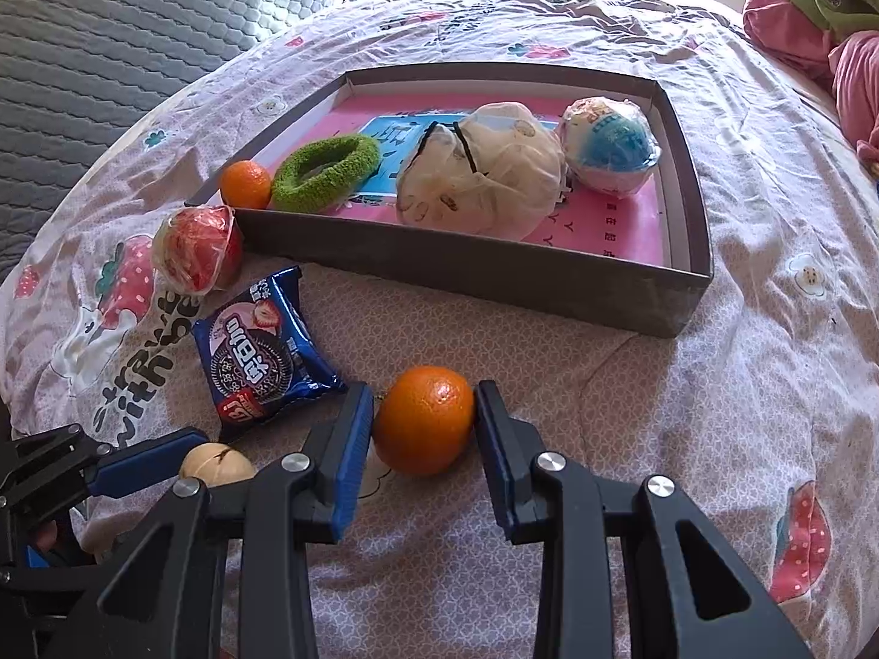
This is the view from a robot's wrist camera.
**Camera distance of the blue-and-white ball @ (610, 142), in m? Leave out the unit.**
0.148

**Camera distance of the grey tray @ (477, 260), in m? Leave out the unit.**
0.146

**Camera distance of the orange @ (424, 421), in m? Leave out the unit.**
0.104

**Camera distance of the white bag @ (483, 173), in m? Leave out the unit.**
0.152

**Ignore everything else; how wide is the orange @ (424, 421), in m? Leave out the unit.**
0.030

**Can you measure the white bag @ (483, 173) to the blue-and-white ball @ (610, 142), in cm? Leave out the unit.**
6.5

